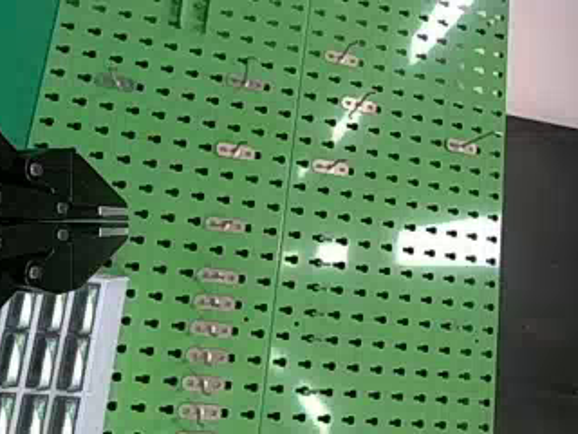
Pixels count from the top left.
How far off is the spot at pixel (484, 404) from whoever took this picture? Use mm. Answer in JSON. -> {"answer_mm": 831}
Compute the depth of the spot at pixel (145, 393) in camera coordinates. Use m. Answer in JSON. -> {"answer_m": 0.69}
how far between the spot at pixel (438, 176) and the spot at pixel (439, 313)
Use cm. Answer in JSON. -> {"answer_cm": 30}
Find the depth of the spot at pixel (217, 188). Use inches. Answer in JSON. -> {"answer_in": 30}
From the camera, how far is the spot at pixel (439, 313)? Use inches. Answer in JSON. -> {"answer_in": 33}
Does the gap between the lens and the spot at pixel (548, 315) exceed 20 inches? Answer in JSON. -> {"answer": true}
